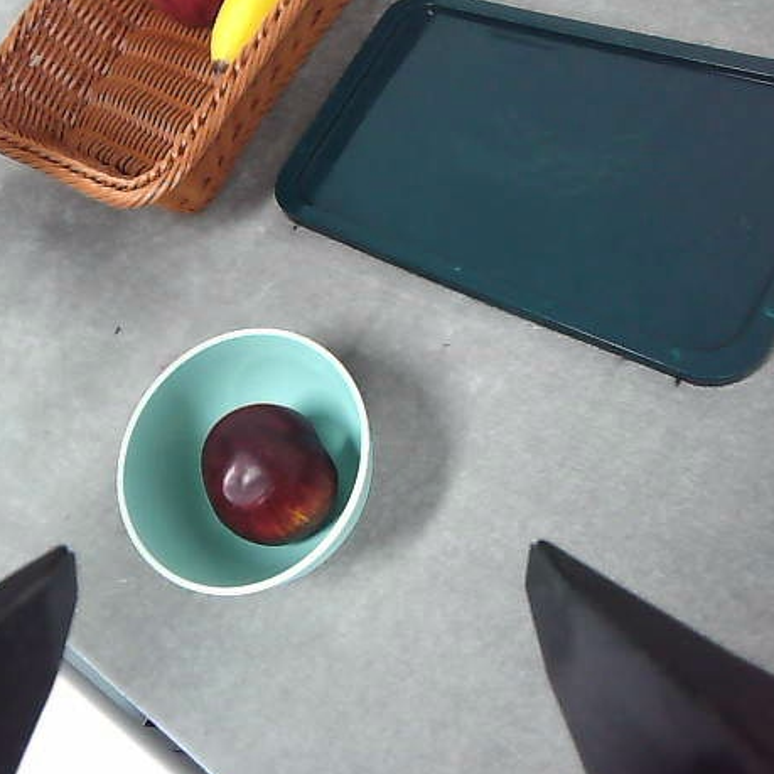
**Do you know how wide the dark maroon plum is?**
Approximately 6.0 centimeters.

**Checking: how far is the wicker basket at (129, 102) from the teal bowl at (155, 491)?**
They're about 28.9 centimeters apart.

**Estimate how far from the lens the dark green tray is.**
It's about 38.4 centimeters away.

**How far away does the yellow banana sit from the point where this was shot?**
It's about 43.4 centimeters away.

